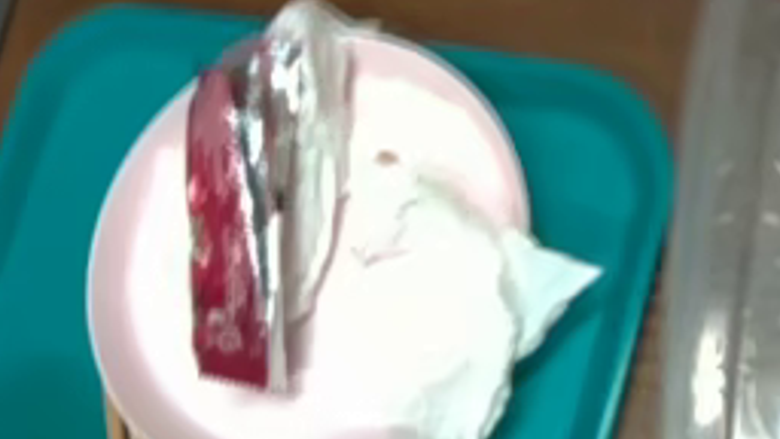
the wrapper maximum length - 142 mm.
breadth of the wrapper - 60 mm.
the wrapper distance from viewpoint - 366 mm.
